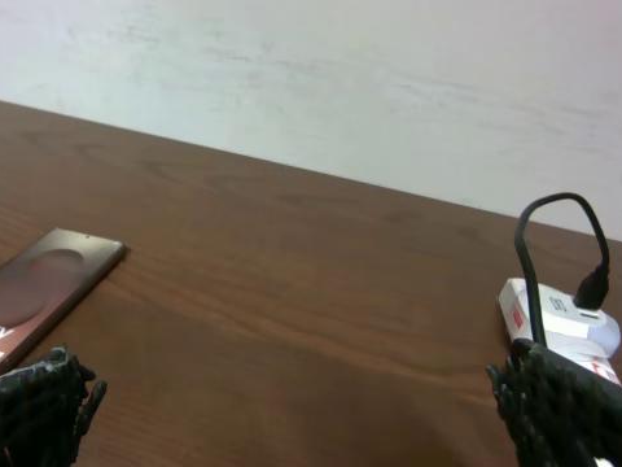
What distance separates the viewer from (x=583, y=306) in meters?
0.33

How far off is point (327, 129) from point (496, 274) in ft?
0.94

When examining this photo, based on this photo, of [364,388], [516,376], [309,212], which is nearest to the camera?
[516,376]

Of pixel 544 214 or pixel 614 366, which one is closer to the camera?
pixel 614 366

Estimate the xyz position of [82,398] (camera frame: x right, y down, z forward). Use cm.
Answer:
(-5.3, 3.8, 9.3)

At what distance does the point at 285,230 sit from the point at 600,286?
27.9 cm

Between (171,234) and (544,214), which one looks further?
(544,214)

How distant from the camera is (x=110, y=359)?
0.28 m

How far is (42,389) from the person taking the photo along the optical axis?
0.256 feet

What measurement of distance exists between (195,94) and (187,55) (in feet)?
0.17

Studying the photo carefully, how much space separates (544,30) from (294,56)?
0.29 metres

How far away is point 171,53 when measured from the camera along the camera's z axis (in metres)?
0.57

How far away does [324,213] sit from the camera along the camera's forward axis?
1.637 feet

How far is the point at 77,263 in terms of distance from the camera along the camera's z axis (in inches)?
13.37

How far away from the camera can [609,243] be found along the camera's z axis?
53.7 centimetres

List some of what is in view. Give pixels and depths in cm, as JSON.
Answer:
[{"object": "black plug", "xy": [591, 288], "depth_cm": 32.5}, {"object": "socket", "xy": [552, 318], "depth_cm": 31.6}]

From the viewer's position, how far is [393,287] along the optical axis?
1.306 feet

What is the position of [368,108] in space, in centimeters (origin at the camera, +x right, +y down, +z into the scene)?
(7.5, -16.5, 55.7)
